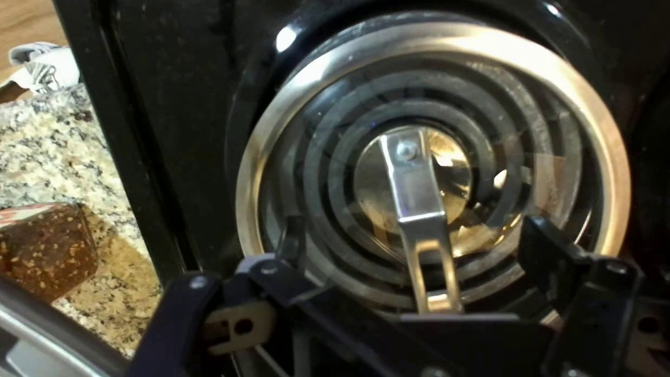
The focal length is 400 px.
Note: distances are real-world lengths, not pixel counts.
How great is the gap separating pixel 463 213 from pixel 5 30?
144.4 cm

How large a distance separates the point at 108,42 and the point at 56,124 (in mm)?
114

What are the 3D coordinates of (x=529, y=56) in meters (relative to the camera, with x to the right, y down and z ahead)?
(0.076, -0.052, 0.155)

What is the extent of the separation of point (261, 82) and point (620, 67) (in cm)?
16.3

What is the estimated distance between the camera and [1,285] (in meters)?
0.103

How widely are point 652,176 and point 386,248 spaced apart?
13.1cm

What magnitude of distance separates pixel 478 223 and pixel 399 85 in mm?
73

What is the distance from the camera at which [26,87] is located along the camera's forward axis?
0.637 meters

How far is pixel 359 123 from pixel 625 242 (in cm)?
15.4

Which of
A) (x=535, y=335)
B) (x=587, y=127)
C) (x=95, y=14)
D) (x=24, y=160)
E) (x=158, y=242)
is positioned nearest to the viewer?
(x=535, y=335)

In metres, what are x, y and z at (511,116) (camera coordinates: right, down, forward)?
(0.075, -0.031, 0.169)

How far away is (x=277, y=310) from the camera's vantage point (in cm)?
10.5

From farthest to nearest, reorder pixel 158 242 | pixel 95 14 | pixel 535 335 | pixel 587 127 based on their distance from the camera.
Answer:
pixel 158 242 > pixel 95 14 > pixel 587 127 > pixel 535 335

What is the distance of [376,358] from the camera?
0.240 feet

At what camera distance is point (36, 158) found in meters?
0.274

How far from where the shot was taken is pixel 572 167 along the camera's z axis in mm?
170

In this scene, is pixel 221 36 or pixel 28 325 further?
pixel 221 36

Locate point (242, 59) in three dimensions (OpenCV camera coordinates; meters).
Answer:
(-0.043, -0.060, 0.188)

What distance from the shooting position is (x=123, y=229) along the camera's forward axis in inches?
11.08

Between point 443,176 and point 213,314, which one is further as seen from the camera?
point 443,176

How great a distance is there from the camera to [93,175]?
0.895 ft

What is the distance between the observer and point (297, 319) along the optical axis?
94 mm
